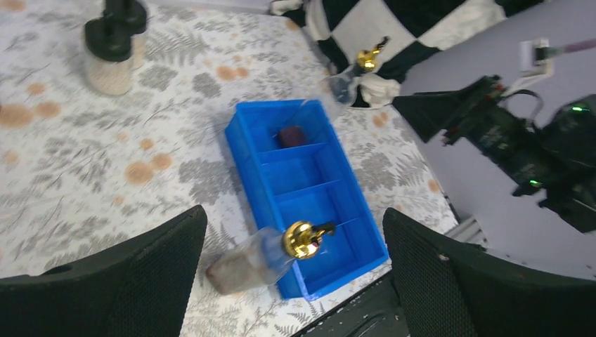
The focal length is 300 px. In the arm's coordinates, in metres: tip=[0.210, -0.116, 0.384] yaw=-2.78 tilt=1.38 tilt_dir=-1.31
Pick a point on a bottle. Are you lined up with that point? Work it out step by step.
Bottle: at (251, 267)
Where the gripper would land if lowered vertically: (177, 289)
Offset right in the image ≈ 0.050 m
Offset up in the image ≈ 0.009 m
Image right, in the arm's axes = (cos(yaw), sin(yaw)) = (cos(-2.78), sin(-2.78)) = (-0.935, -0.354)
Image up, in the arm's axes = (-sin(yaw), cos(yaw)) = (0.354, -0.935)
Move = offset right · image right + offset up · image up = 0.050 · (-0.935, -0.354) + 0.009 · (0.354, -0.935) = (-0.044, -0.026) m
Goal = tip + move = (0.210, -0.116) + (-0.044, -0.026) = (0.166, -0.142) m
Distance to move = √((-0.044)² + (-0.026)²) = 0.051 m
Lined up (within 0.02 m)? 0.051 ≥ 0.02, so no
